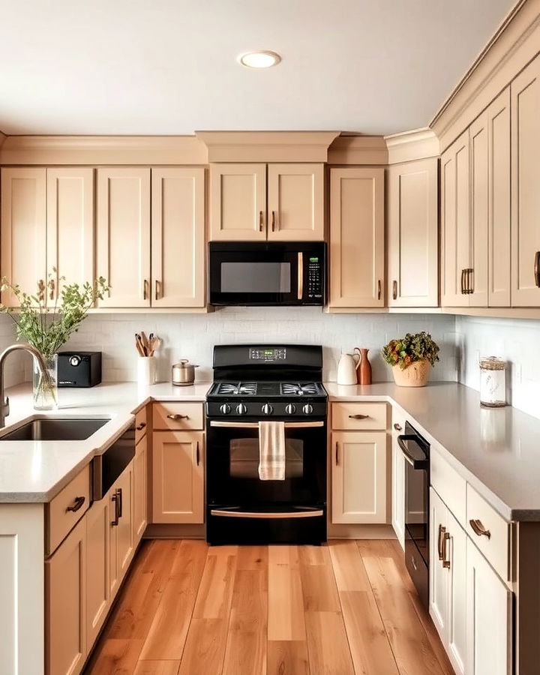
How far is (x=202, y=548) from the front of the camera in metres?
3.19

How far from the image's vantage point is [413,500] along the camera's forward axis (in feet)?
8.38

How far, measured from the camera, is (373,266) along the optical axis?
3.41 meters

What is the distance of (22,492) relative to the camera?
1563mm

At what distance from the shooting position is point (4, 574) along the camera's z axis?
61.9 inches

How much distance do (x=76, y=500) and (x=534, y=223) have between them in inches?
71.1

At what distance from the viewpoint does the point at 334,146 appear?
133 inches

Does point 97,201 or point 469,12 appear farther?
point 97,201

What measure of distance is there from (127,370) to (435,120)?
97.1 inches

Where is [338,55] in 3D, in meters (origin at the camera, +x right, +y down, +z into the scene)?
(0.28, -1.16, 2.28)

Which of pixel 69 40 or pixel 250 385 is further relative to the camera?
pixel 250 385

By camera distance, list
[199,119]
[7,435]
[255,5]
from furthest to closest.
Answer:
[199,119] > [7,435] > [255,5]

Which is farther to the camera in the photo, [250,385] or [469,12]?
[250,385]

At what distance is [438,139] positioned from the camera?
3189 mm

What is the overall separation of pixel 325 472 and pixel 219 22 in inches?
91.5

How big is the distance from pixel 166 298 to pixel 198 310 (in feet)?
0.70

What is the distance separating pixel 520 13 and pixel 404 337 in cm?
214

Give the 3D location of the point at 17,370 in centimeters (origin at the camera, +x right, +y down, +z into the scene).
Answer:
(-170, 22, 374)

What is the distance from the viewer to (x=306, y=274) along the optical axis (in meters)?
3.35

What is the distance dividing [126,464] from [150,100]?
1785mm

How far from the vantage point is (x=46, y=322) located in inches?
148

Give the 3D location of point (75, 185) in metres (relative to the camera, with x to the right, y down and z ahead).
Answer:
(-1.18, -0.92, 3.37)

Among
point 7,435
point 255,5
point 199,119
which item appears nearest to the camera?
point 255,5
